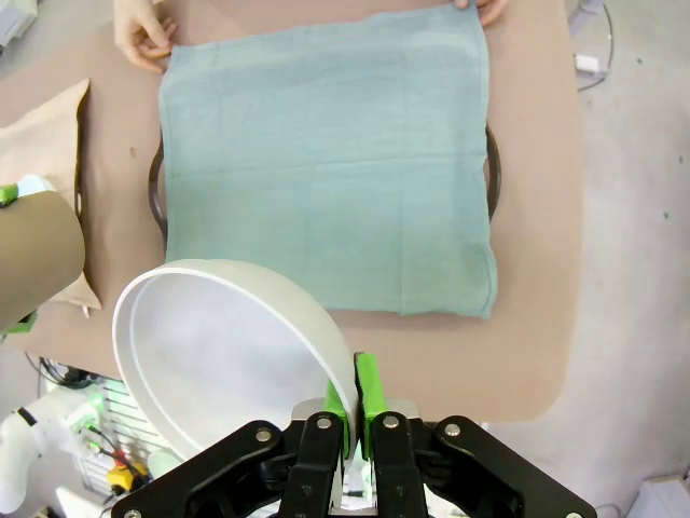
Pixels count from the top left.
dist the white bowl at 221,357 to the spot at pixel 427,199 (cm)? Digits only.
31.3
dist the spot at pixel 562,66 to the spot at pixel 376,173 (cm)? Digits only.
26.6
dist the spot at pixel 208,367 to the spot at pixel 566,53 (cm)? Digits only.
49.0
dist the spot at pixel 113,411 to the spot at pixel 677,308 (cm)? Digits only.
194.1
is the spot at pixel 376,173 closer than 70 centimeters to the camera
Yes
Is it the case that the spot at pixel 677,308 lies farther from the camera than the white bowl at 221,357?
Yes
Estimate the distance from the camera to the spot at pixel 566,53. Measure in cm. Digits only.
36.9
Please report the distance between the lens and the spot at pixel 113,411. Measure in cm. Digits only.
76.2
